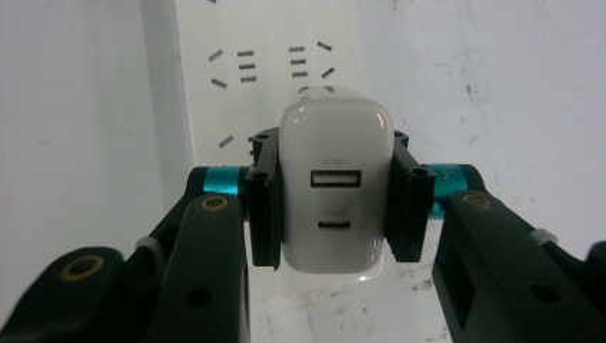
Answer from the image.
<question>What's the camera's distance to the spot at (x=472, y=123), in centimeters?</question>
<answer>19.8</answer>
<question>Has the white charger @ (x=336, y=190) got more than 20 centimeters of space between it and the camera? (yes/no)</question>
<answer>No</answer>
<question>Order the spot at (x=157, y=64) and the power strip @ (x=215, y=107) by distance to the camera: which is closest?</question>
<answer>power strip @ (x=215, y=107)</answer>
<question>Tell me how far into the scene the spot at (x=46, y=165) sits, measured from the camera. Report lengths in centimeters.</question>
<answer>16.8</answer>
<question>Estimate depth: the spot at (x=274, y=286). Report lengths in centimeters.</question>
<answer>14.8</answer>
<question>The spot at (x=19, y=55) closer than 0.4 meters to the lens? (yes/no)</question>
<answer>Yes</answer>
